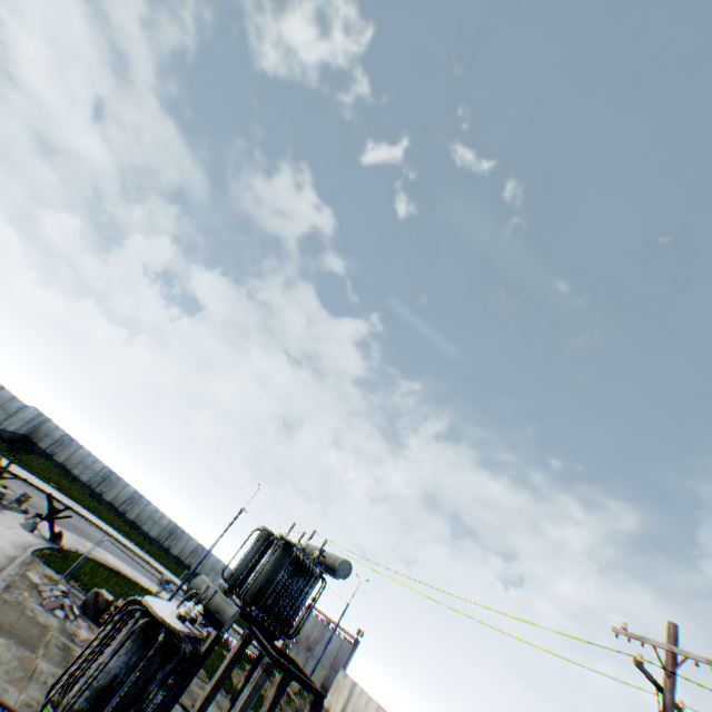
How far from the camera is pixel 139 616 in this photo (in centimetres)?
904

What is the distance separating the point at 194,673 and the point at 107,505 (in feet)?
135

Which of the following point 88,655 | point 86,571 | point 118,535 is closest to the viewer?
point 88,655

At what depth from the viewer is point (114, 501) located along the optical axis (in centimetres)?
4497

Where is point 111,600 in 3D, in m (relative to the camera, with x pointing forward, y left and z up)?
(15.16, 10.40, -10.40)

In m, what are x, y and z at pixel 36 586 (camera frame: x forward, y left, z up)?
(13.66, 12.27, -8.86)

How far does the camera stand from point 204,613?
11.2 m

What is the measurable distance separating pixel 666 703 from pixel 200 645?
11249 millimetres

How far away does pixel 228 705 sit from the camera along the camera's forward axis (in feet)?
43.7

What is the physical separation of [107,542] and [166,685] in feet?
90.1

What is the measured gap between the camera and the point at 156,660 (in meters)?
8.89

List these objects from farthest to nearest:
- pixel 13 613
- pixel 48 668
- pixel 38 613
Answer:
1. pixel 38 613
2. pixel 13 613
3. pixel 48 668

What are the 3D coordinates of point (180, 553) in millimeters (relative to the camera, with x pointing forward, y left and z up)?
(47281, 23271, -26226)

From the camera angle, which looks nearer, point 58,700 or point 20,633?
point 58,700

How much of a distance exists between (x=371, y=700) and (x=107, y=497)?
37607 millimetres

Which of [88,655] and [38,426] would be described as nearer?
[88,655]

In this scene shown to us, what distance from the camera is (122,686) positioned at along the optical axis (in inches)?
315

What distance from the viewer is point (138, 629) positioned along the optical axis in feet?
28.9

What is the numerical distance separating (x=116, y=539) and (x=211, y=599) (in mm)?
29353

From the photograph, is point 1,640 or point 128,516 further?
point 128,516

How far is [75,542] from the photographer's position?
22.2m

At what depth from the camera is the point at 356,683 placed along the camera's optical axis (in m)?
30.1

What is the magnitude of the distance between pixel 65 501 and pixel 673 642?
129ft
